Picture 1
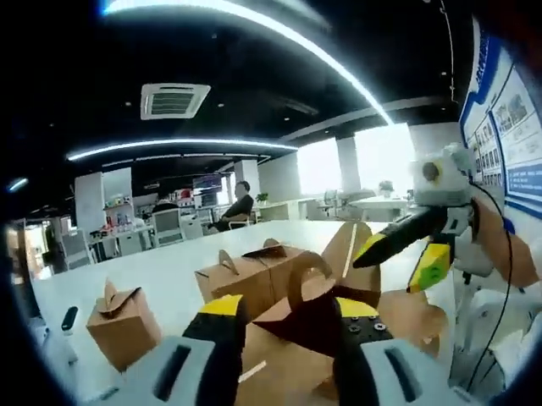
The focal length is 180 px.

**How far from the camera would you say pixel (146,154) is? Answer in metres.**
3.30

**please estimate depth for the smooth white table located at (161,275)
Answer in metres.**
0.45

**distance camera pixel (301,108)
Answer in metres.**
3.11

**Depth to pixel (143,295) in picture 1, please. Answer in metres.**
0.20

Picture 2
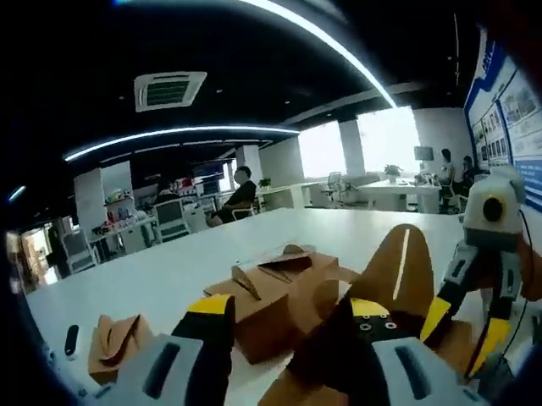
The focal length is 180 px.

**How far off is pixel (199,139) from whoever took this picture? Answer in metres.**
4.13

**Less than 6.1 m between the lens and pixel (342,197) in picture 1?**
yes

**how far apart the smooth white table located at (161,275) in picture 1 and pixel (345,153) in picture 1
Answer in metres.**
4.78

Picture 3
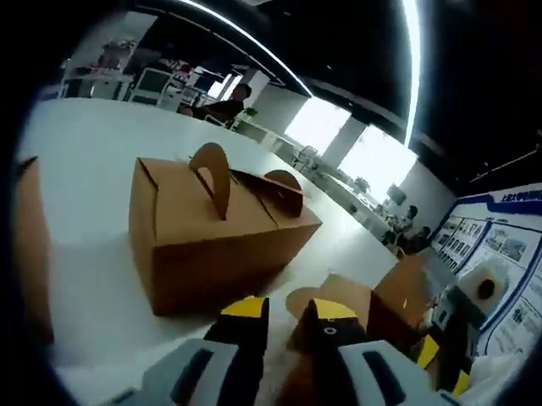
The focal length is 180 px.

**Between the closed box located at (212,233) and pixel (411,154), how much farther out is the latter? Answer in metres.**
3.25

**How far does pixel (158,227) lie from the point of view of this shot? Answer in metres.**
0.07

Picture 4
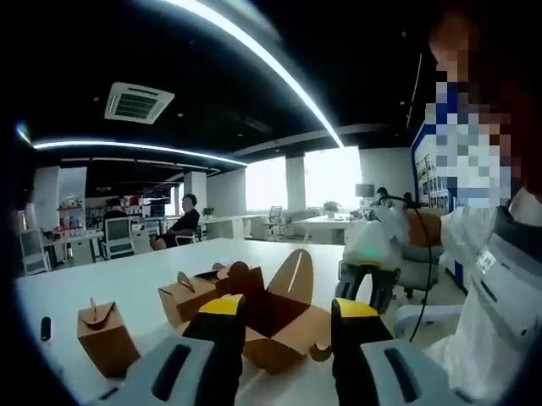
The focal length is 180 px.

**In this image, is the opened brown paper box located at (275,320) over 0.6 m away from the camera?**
no

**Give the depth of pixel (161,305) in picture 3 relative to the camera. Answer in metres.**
0.09

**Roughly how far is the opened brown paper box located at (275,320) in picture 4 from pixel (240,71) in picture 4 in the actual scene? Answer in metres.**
2.44

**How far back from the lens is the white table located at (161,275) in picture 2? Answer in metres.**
0.44

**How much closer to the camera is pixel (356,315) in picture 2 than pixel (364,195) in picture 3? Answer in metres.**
2.87

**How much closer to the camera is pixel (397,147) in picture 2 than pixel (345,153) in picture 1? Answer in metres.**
0.98

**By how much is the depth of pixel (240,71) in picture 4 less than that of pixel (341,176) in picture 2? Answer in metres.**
2.86

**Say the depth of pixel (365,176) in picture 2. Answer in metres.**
4.01

